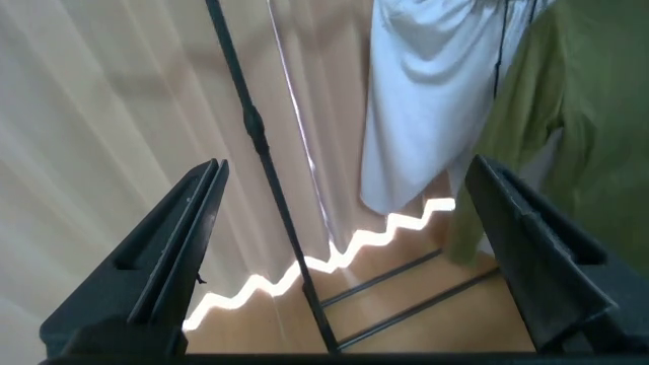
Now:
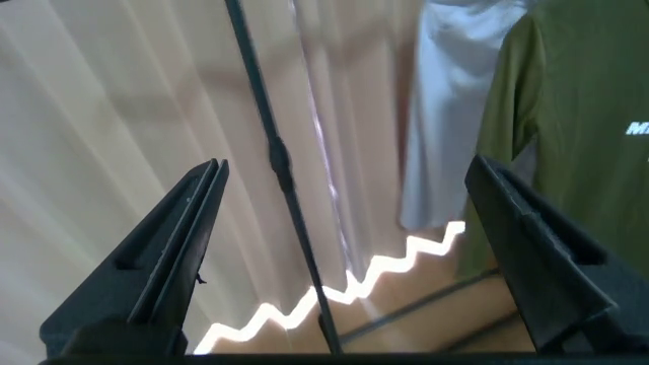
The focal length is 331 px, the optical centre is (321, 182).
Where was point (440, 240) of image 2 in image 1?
[420, 216]
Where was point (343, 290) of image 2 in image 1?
[326, 260]
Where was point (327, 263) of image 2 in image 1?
[309, 234]
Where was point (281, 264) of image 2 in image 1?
[267, 235]
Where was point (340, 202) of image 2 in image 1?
[318, 173]
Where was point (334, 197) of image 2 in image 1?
[311, 168]
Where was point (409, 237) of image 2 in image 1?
[390, 214]
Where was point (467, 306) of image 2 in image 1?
[440, 273]
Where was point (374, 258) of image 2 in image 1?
[356, 232]
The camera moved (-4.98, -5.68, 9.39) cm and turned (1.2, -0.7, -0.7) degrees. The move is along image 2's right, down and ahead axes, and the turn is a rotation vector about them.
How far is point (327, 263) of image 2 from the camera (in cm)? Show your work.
Same point in image 1: (309, 234)
Lens distortion: small
Corrected for the turn = (309, 234) rotated by (-1.2, 0.7, 0.7) degrees = (312, 241)
Disparity in y = 241 - 263 = -22 px
Pixels from centre = 241 - 182 = 59 px
Depth = (focal length * move down - pixels from centre * move ahead) / disparity = (331 * (-5.68) - 59 * 9.39) / (-22) = (-1880.08 - 554.01) / (-22) = -2434.09 / (-22) = 110.6 cm
